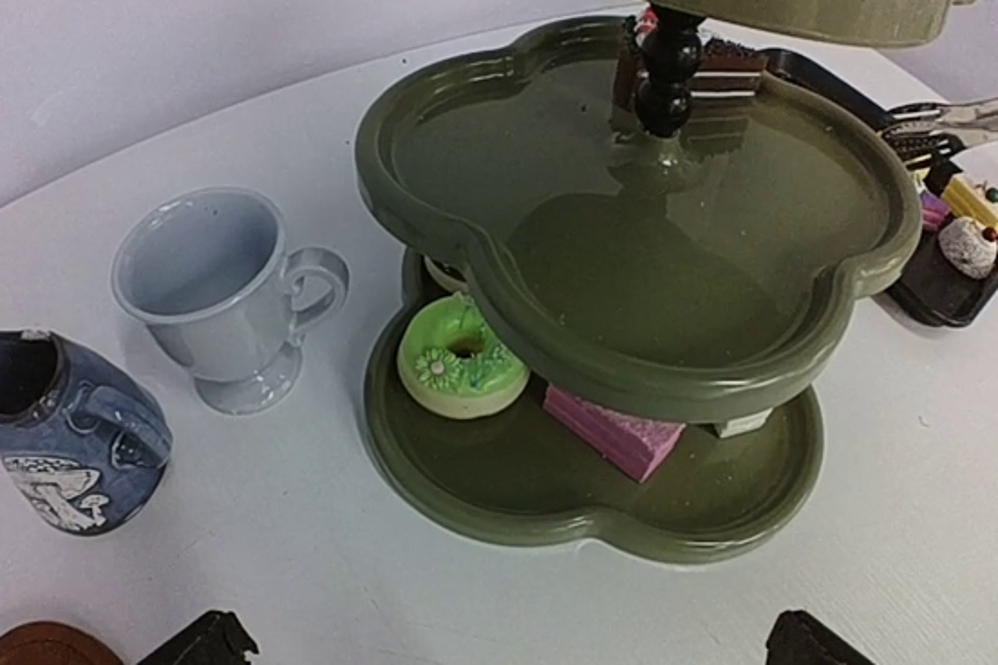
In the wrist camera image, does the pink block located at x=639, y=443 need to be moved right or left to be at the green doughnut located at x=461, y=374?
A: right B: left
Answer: B
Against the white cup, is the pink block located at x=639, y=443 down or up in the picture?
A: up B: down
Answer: B
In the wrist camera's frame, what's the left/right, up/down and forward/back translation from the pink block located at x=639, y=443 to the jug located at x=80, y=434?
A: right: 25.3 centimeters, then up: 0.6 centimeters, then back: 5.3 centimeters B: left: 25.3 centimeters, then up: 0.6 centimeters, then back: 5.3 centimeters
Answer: B
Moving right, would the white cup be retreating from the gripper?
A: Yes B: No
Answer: B
